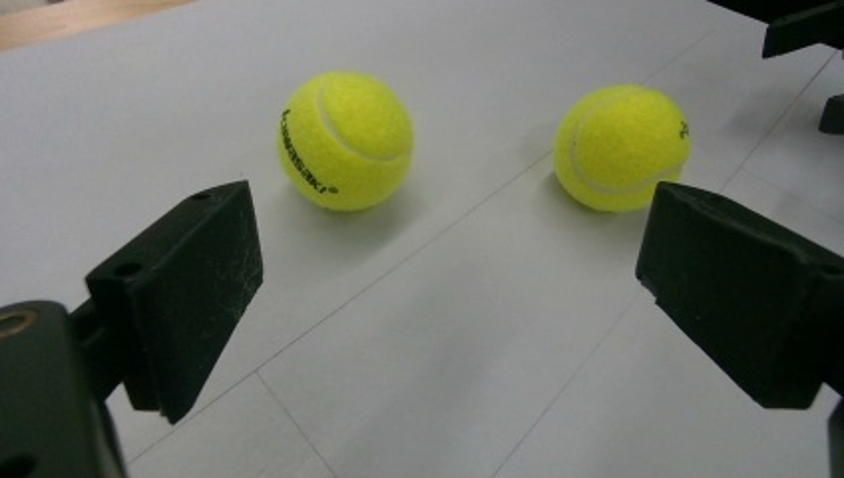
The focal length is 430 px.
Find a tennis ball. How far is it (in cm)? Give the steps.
Pixel: (343, 144)
Edges: (345, 72), (345, 210)
Size in pixels = 210 - 72 = 138 px
True size ~ 6.2 cm
Depth = focal length * true size / size in pixels = 430 * 6.2 / 138 = 19.3 cm
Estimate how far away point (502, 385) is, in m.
0.175
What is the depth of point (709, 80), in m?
0.352
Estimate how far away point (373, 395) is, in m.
0.167
